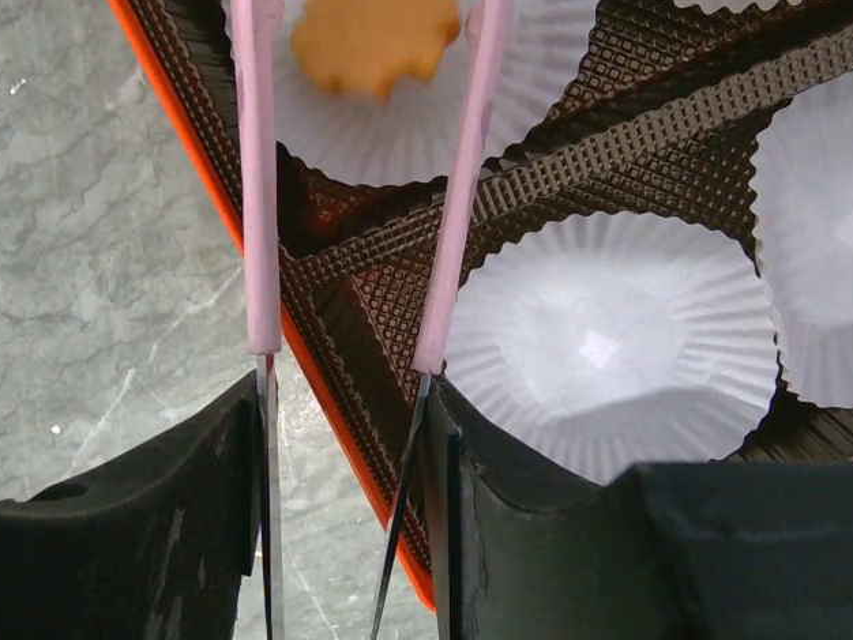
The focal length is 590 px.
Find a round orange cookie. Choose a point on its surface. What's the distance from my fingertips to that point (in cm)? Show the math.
Where the fingertips would meet: at (348, 385), depth ≈ 14.9 cm
Round orange cookie: at (375, 33), depth ≈ 15.4 cm
Ahead = object depth - fingertip depth = 15.4 - 14.9 = 0.5 cm
Right of the fingertips ≈ 0.7 cm
Down from the fingertips ≈ -9.1 cm
Distance = sqrt(ahead^2 + right^2 + down^2) = sqrt(0.5^2 + 0.7^2 + (-9.1)^2) = 9.1 cm
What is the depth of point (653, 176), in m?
0.168
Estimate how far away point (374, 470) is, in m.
0.160
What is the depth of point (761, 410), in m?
0.169
